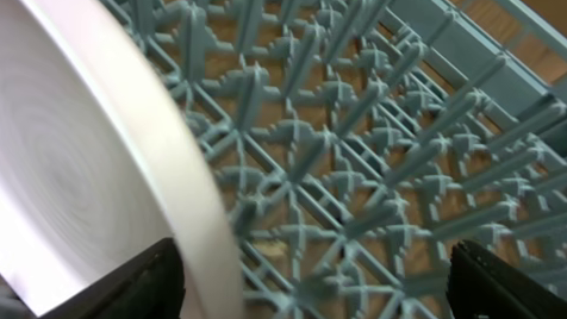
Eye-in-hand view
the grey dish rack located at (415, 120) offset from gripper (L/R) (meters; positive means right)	0.08
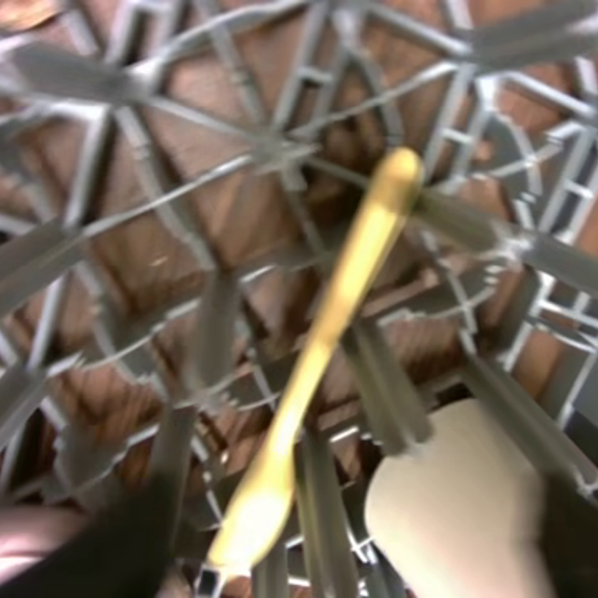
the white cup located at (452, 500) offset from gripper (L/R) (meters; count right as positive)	0.03
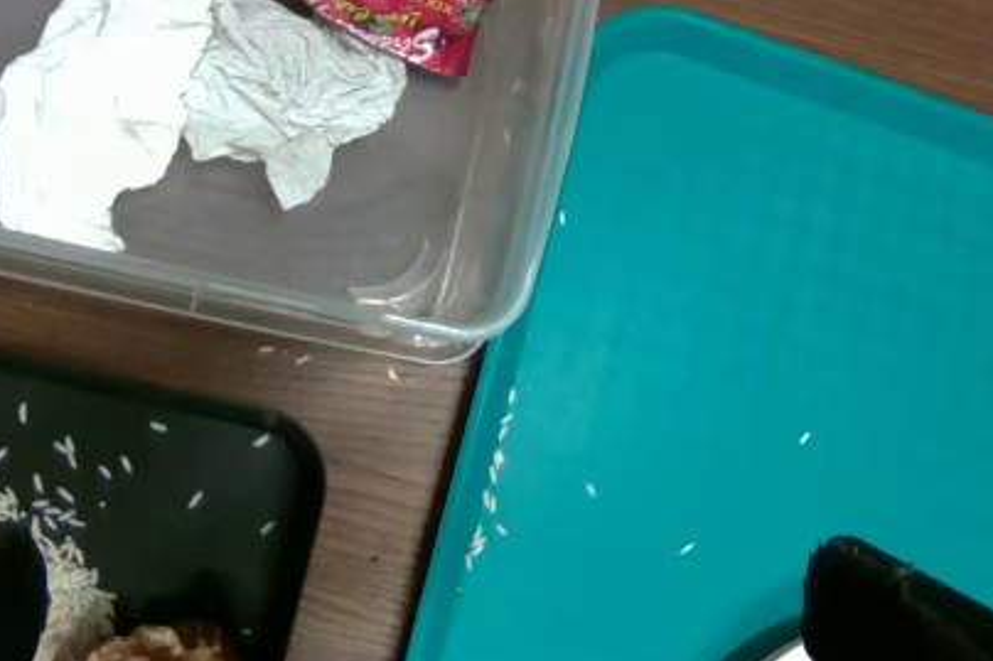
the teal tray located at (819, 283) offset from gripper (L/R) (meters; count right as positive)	0.18
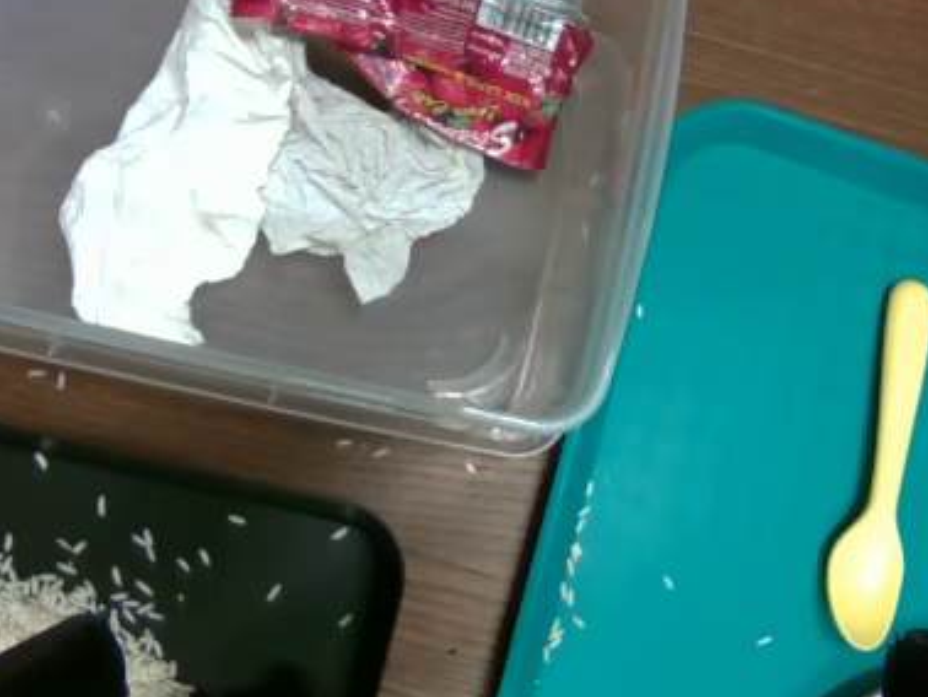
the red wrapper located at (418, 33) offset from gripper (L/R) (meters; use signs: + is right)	-0.03
